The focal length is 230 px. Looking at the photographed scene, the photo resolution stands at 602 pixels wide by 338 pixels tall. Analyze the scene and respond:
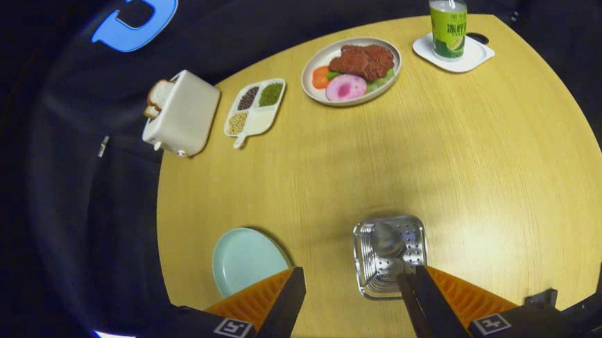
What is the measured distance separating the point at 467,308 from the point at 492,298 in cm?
1.8

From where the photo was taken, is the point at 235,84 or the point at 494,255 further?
the point at 235,84

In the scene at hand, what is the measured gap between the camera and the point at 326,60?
0.471 m

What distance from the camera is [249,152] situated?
501 mm

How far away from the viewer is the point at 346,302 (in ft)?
0.957

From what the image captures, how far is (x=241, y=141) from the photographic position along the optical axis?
49.8cm

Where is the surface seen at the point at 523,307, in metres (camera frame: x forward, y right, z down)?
(0.041, 0.087, 0.068)

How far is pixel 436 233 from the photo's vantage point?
255mm

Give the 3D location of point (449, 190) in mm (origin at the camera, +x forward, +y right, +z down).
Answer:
(265, 203, 33)

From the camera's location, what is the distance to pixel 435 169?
0.938ft

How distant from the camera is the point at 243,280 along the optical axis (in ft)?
1.309

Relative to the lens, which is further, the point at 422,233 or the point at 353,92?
the point at 353,92

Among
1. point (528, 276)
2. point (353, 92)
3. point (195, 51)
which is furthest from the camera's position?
point (195, 51)

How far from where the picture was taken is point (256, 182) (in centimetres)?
46.0

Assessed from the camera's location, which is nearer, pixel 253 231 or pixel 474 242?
pixel 474 242

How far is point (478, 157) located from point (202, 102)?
2.227 feet

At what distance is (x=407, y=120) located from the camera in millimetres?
335

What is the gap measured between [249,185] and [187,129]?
26.7 cm

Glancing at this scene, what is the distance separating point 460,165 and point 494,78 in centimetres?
22.1

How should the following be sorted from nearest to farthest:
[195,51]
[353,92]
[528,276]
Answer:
[528,276] < [353,92] < [195,51]

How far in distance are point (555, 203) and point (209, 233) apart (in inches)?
26.57

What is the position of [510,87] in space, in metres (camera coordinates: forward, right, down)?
(0.247, 0.350, -0.183)

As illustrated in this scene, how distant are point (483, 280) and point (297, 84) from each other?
1.861 feet
